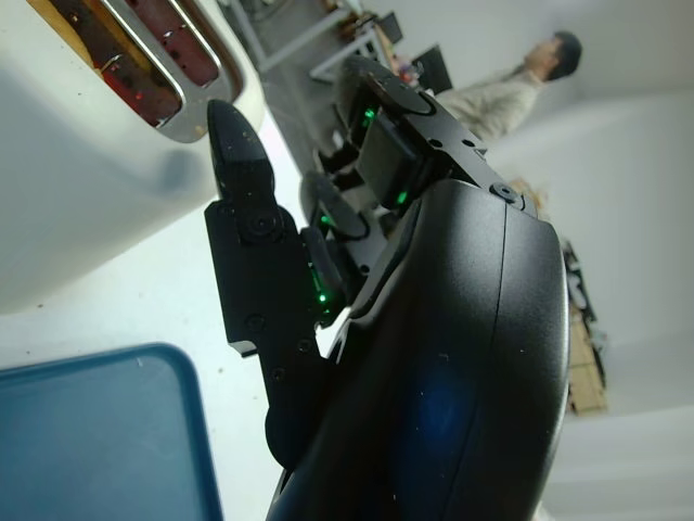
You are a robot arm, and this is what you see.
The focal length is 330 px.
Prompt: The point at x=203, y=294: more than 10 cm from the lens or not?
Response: yes

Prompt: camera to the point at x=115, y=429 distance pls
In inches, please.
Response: 8.0

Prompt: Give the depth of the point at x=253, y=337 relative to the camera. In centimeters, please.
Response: 6.8

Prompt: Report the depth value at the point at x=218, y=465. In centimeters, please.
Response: 26.5

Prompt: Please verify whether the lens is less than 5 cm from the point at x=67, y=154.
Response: no

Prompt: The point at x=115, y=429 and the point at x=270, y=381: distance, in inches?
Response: 8.1

